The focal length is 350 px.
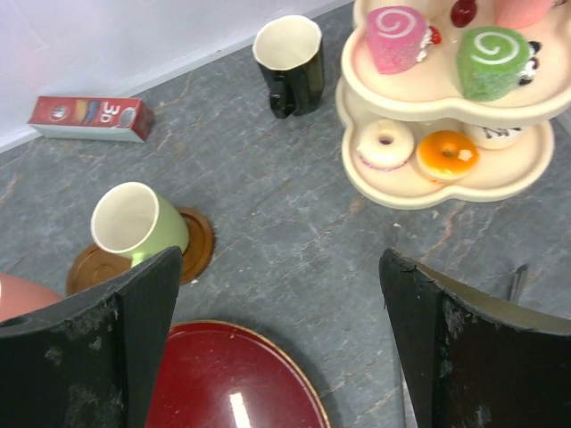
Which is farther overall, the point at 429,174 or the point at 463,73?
the point at 429,174

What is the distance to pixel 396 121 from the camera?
43.8 cm

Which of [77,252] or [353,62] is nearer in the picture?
[353,62]

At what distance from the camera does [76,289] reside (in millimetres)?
475

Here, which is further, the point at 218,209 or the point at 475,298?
the point at 218,209

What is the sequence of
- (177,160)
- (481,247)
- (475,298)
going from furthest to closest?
1. (177,160)
2. (481,247)
3. (475,298)

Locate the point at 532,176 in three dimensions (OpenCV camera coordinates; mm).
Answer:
(289, -46, 402)

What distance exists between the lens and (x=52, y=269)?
1.657ft

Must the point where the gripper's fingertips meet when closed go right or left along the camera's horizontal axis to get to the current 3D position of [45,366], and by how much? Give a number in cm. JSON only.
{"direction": "left", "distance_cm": 4.3}

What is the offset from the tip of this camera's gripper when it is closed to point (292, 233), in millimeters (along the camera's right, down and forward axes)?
(13, 6, 304)

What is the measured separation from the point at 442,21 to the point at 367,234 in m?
0.240

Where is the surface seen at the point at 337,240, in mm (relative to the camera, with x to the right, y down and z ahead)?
(67, 31, 438)

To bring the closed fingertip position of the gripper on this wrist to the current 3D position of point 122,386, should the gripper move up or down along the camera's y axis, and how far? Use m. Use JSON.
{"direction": "down", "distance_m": 0.030}

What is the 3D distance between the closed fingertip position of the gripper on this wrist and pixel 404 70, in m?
0.278

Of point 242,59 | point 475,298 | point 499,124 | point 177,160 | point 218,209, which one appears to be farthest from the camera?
point 242,59

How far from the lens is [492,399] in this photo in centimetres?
7.3

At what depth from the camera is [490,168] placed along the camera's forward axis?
0.422 meters

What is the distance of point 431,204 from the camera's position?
16.61 inches

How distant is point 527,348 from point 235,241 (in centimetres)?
41.8

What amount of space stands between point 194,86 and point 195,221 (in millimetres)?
242

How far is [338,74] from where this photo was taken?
525 millimetres

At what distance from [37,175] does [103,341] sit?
2.028ft

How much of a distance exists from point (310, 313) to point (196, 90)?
0.396 meters

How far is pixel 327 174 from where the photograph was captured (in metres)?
0.472

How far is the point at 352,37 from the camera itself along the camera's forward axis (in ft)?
1.180

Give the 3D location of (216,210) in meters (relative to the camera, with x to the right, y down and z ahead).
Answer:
(-0.094, -0.006, 0.486)

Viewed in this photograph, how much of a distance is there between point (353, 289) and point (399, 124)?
21.2 cm
